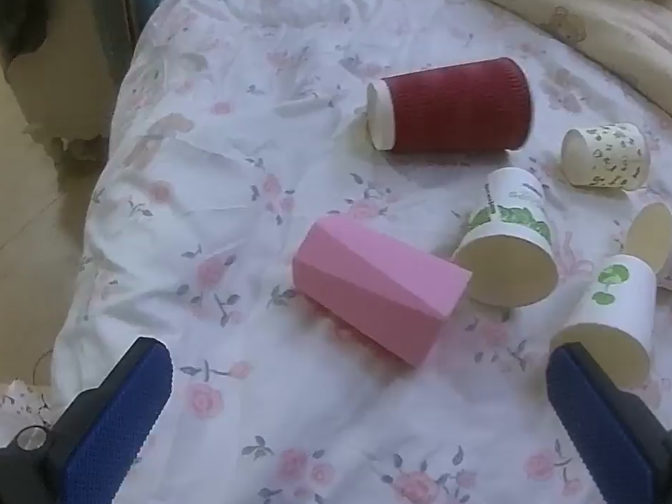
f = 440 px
From where the camera stands, is the red ribbed cup seen at (464, 107) or the floral bedsheet seen at (309, 477) closer? Weighing the red ribbed cup seen at (464, 107) against the floral bedsheet seen at (309, 477) for camera distance, the nearer is the floral bedsheet.
Do you know how wide the red ribbed cup seen at (464, 107) is? The real-world width of the red ribbed cup seen at (464, 107) is close to 0.072 m.
